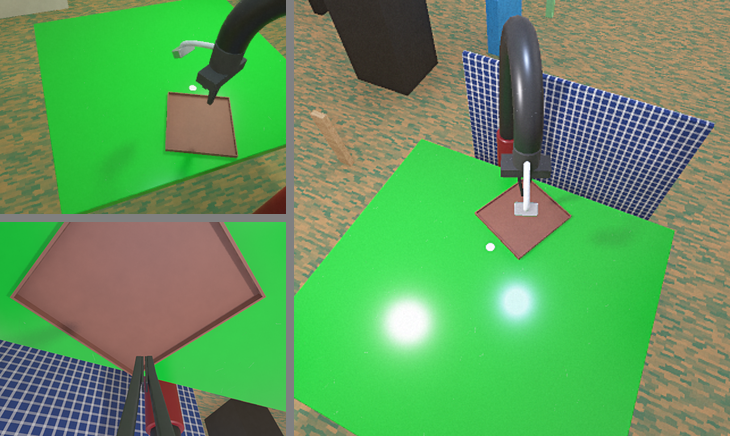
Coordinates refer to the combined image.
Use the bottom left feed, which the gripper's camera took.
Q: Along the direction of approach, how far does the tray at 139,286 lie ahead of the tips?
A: Around 10.3 cm
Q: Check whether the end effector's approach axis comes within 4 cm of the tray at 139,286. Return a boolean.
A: True
